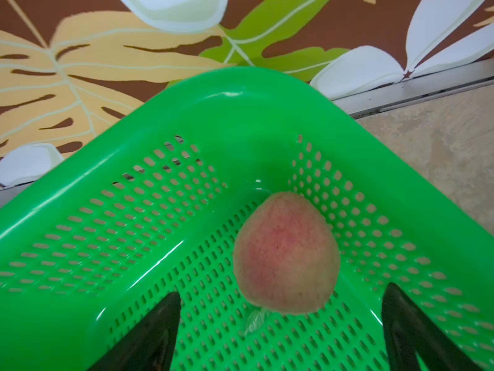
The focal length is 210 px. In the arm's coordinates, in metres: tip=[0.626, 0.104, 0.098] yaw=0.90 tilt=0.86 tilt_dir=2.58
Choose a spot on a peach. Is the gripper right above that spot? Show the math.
Peach: at (286, 257)
Going straight down, the gripper lands at: (270, 300)
Offset right in the picture: about 0.009 m
Offset up in the picture: about 0.020 m
Picture right, in the arm's axes = (cos(yaw), sin(yaw)) = (cos(0.90), sin(0.90)) = (0.622, 0.783)
Picture up, in the arm's axes = (-sin(yaw), cos(yaw)) = (-0.783, 0.622)
Move = offset right * picture right + offset up * picture up = 0.009 * (0.622, 0.783) + 0.020 * (-0.783, 0.622) = (-0.010, 0.019) m
New position = tip + move = (0.626, 0.104) + (-0.010, 0.019) = (0.616, 0.123) m
Length of the move = sqrt((-0.010)^2 + 0.019^2) = 0.021 m
Lined up (within 0.02 m)? 0.021 >= 0.02, so no
